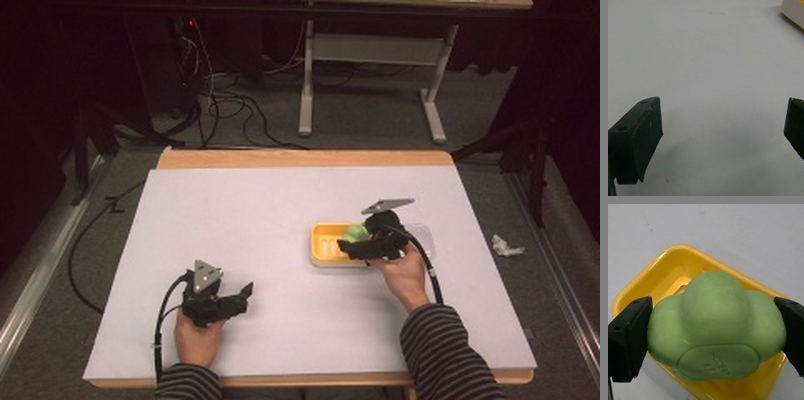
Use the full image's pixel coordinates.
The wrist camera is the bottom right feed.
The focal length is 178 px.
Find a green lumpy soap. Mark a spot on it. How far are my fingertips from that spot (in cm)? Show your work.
Where the fingertips would meet: pixel (710, 312), depth ≈ 11.2 cm
Green lumpy soap: pixel (716, 330), depth ≈ 6.4 cm
Forward = object depth - fingertip depth = 6.4 - 11.2 = -4.8 cm
Right of the fingertips ≈ -0.2 cm
Down from the fingertips ≈ 0.4 cm
Distance = √(forward² + right² + down²) = √((-4.8)² + (-0.2)² + 0.4²) = 4.8 cm
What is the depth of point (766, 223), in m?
0.217
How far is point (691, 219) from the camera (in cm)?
23.2
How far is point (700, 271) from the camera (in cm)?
16.7
